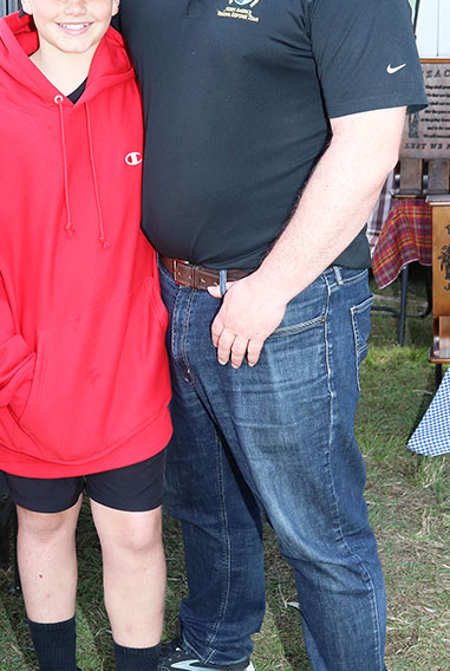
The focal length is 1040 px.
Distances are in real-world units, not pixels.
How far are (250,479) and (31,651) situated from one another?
1.06m

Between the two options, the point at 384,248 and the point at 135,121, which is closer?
the point at 135,121

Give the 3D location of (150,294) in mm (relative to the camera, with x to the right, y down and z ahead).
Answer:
(-157, -86, 2183)

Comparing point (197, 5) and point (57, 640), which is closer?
point (197, 5)

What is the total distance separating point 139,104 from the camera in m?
2.12

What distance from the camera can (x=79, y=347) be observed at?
6.75ft

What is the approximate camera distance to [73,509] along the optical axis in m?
2.29

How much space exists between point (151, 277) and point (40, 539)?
62 cm

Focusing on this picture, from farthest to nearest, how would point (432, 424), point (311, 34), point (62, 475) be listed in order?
1. point (432, 424)
2. point (62, 475)
3. point (311, 34)

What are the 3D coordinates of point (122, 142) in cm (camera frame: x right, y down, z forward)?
(-21, -39, 208)

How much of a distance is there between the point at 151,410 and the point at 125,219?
404 mm

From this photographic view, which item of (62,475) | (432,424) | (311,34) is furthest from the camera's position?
(432,424)

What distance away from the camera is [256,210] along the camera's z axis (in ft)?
6.47

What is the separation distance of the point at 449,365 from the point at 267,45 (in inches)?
97.3

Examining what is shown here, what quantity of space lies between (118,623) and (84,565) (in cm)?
99

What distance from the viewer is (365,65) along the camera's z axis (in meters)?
1.78

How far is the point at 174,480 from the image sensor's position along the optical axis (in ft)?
8.19

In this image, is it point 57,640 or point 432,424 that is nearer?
point 57,640

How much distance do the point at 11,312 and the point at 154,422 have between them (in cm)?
38

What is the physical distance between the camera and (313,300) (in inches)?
79.0

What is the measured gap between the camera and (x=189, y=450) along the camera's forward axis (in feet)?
7.88

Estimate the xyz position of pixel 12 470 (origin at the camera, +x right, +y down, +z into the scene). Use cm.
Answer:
(-45, 29, 219)

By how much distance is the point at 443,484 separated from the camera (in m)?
3.90
